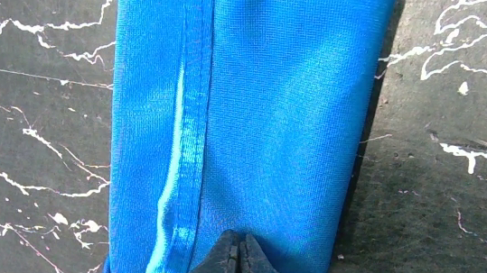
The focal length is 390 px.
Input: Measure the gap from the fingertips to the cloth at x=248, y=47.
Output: 69 mm
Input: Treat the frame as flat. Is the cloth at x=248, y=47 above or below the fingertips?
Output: above
